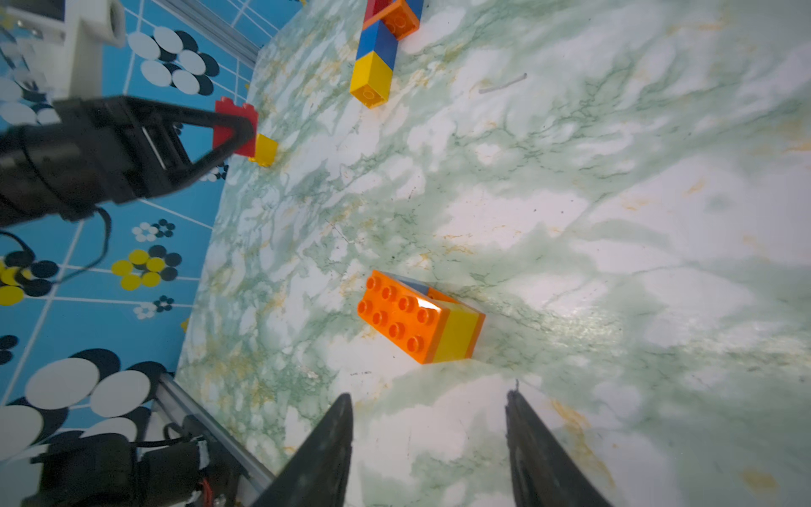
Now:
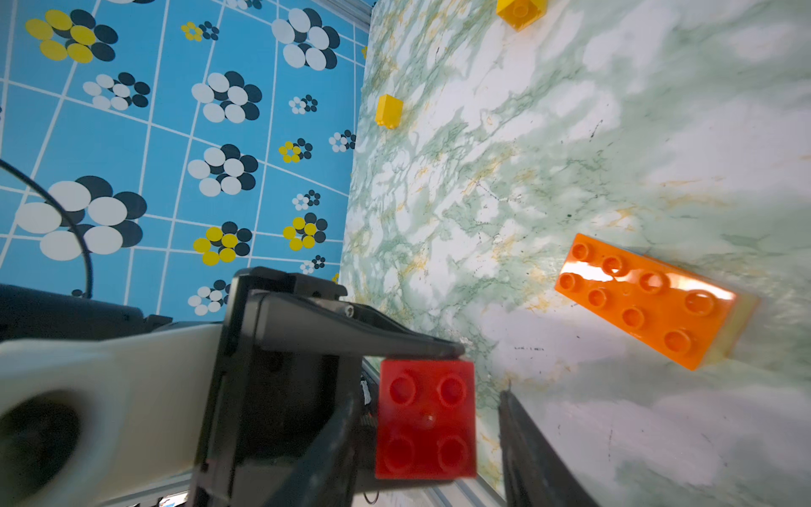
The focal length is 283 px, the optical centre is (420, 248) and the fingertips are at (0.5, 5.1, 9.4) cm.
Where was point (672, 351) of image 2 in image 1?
[411, 351]
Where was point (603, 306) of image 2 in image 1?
[380, 323]
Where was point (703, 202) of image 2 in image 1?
[462, 250]
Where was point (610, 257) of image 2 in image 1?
[386, 287]
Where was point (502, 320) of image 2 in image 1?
[343, 350]
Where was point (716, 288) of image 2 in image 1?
[434, 305]
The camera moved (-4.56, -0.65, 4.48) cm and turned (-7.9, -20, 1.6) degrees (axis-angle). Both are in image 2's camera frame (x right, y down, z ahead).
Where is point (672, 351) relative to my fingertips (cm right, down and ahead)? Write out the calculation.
Same point in image 1: (411, 351)
Lens distortion: small
Without the rotation = (411, 351) rotated by (7.9, 20, -1.6) degrees = (514, 311)
Disparity in x = 514 - 672 = -158 px
Pixels from centre = 514 - 420 = 94 px
Depth = (focal length · move right - pixels from centre · move ahead) / disparity = (283 · (-4.56) - 94 · 4.48) / (-158) = (-1290.48 - 421.12) / (-158) = -1711.6 / (-158) = 10.8 cm
Right of the camera ≈ 9.6 cm
Down from the camera ≈ 3.7 cm
Offset = (right, down, depth) - fingertips = (9.6, 3.7, 10.8) - (0.5, 5.1, 9.4) = (9.1, -1.4, 1.4) cm
If I closed now, would that point be between the fingertips? no
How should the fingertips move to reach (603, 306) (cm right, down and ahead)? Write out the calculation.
Same point in image 1: (380, 323)
Lens distortion: small
Without the rotation = (380, 323) rotated by (7.9, 20, -1.6) degrees = (481, 282)
Disparity in x = 481 - 603 = -122 px
Pixels from centre = 481 - 420 = 61 px
Depth = (focal length · move right - pixels from centre · move ahead) / disparity = (283 · (-4.56) - 61 · 4.48) / (-122) = (-1290.48 - 273.28) / (-122) = -1563.76 / (-122) = 12.8 cm
Right of the camera ≈ 8.2 cm
Down from the camera ≈ 2.4 cm
Offset = (right, down, depth) - fingertips = (8.2, 2.4, 12.8) - (0.5, 5.1, 9.4) = (7.7, -2.7, 3.4) cm
If I closed now, would that point be between the fingertips? no
